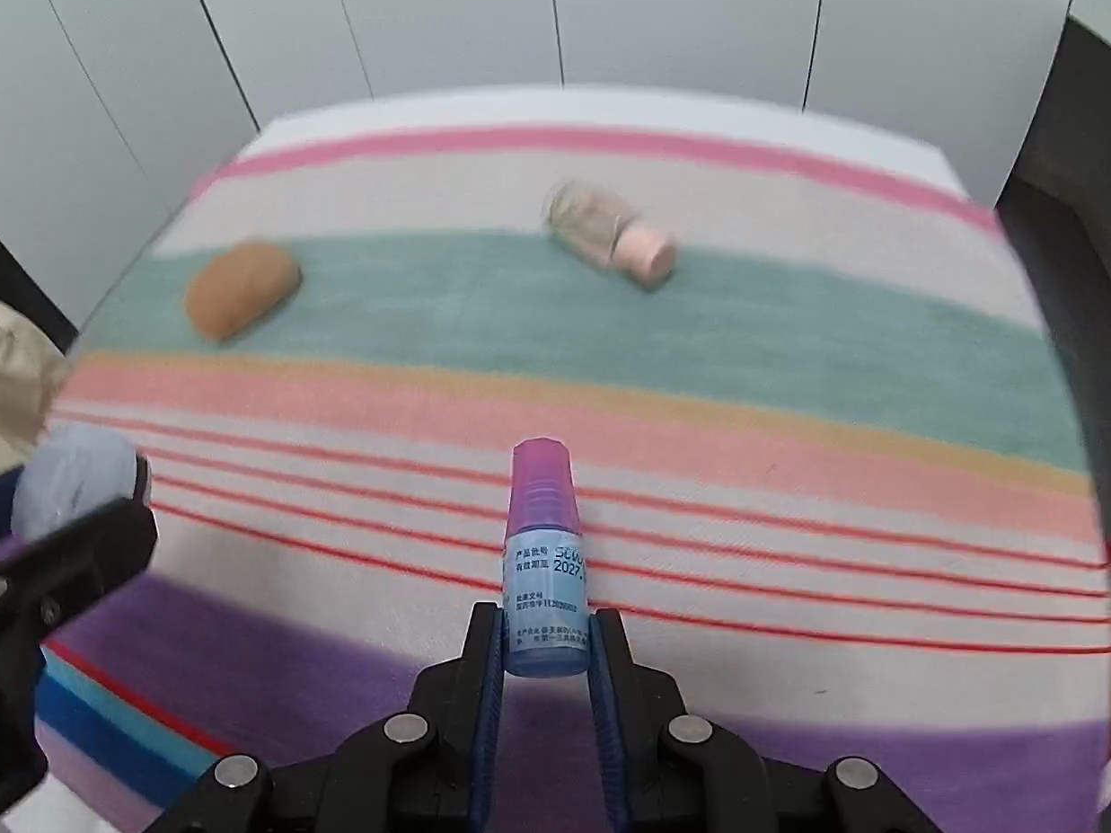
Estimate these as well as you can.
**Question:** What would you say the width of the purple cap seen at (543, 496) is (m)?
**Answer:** 0.015 m

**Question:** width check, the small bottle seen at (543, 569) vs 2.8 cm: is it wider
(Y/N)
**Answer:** N

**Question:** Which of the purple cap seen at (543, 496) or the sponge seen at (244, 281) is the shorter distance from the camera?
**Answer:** the purple cap

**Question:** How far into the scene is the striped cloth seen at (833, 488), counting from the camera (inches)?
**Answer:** 6.8 in

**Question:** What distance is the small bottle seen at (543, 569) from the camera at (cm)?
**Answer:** 11.7 cm

